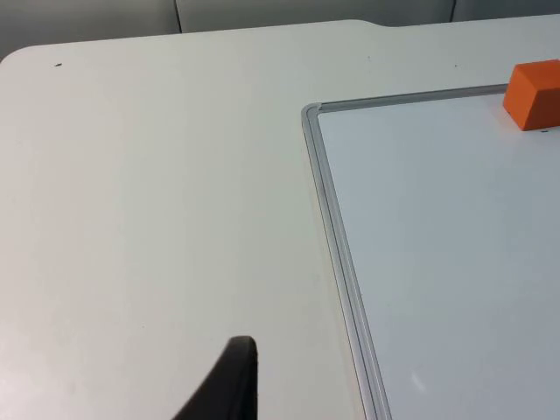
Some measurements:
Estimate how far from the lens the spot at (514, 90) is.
Roughly 0.567 meters.
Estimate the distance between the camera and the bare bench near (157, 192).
It's about 0.535 meters away.
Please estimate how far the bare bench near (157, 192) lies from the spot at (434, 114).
Roughly 0.312 meters.
